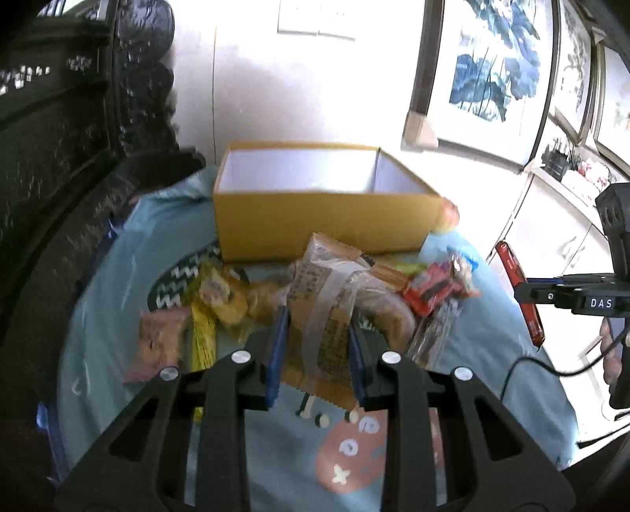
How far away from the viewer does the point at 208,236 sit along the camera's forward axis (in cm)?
37.8

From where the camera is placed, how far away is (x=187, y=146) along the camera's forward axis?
465 millimetres

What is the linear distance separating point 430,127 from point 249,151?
44.2 centimetres

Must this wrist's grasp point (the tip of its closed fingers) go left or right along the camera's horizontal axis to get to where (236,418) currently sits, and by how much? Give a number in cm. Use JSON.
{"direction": "left", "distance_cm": 2.0}

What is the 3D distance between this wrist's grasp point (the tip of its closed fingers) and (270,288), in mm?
162

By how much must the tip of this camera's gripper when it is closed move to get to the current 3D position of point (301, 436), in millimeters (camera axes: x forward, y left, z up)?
(46, 12, -139)

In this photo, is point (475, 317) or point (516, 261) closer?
point (516, 261)

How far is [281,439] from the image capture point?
172 millimetres

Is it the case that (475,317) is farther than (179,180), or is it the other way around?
(179,180)

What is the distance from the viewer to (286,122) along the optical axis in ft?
1.612

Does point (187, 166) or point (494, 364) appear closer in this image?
point (494, 364)

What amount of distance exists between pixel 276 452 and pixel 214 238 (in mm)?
326

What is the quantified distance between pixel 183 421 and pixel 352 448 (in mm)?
195

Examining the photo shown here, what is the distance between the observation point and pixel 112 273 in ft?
0.919

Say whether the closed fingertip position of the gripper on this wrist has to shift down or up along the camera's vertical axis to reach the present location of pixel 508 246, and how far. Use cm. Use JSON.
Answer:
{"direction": "up", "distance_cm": 3.9}

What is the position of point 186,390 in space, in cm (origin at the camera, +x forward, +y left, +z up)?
(6.1, 4.2, -4.5)

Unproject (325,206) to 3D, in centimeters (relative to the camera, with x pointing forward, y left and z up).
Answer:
(29.4, -1.3, 5.4)

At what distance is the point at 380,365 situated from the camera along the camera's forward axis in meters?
0.075

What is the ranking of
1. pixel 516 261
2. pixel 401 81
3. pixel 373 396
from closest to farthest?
pixel 373 396
pixel 516 261
pixel 401 81

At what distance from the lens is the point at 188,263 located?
12.97 inches

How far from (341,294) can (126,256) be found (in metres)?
0.389

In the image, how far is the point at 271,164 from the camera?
0.465 meters

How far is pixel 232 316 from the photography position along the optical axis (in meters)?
0.241

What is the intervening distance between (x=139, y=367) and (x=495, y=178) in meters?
1.122

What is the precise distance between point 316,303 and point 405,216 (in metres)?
0.267

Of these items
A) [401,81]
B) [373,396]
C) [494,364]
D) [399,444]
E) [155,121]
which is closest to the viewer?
[399,444]

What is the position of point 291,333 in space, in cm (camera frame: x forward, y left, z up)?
(11.6, 1.1, -4.2)
